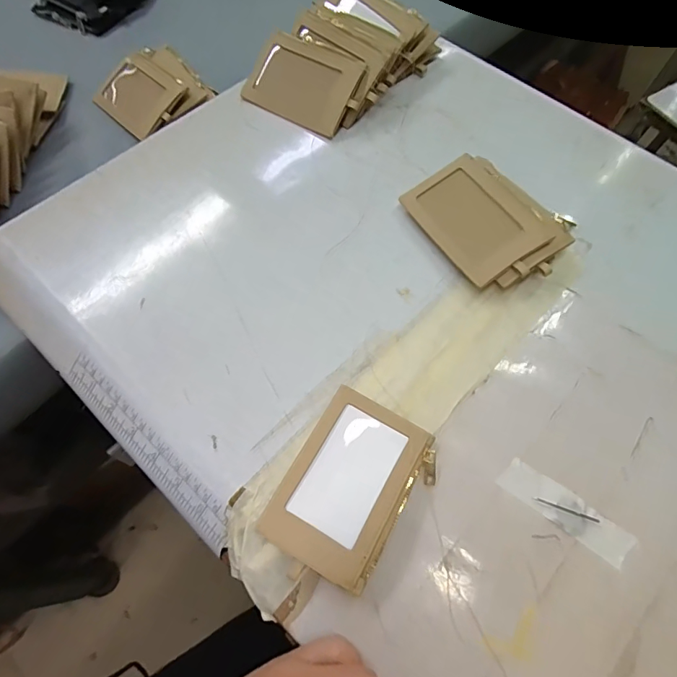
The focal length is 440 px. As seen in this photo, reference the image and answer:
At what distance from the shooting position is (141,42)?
0.580 m

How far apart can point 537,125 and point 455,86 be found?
9.4 cm

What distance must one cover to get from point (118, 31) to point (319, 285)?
49.3cm

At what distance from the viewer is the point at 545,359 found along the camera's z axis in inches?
12.91

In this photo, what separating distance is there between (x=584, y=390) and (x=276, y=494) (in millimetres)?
230

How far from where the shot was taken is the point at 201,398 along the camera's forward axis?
0.316 meters

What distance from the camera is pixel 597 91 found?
1.000 meters

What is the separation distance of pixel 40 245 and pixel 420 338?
33.0cm

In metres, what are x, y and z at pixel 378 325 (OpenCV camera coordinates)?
(0.031, -0.010, 0.341)

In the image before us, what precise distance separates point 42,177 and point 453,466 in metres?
0.484

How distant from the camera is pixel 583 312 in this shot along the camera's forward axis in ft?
1.139

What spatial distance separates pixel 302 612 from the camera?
0.261 m

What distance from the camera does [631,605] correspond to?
0.863ft

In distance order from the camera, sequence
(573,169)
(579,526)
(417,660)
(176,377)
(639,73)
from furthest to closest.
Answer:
(639,73), (573,169), (176,377), (579,526), (417,660)

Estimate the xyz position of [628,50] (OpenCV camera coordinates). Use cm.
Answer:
(86.5, -86.0, 130.4)

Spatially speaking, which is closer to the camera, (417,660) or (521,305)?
(417,660)

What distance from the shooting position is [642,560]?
0.273 m

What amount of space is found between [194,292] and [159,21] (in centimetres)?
47.5

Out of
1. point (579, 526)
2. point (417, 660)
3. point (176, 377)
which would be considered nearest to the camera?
point (417, 660)

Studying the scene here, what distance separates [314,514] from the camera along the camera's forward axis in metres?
0.273

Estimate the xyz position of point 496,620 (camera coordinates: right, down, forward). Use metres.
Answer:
(0.095, 0.169, 0.263)

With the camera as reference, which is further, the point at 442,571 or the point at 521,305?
the point at 521,305

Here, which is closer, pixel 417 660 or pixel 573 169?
pixel 417 660
